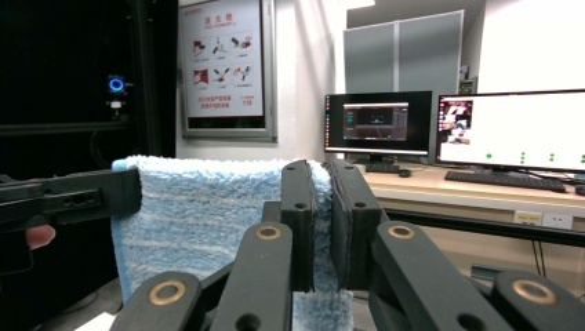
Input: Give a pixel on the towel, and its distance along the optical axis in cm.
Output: 207,221, 15 cm
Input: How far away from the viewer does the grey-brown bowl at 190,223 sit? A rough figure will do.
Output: Not visible
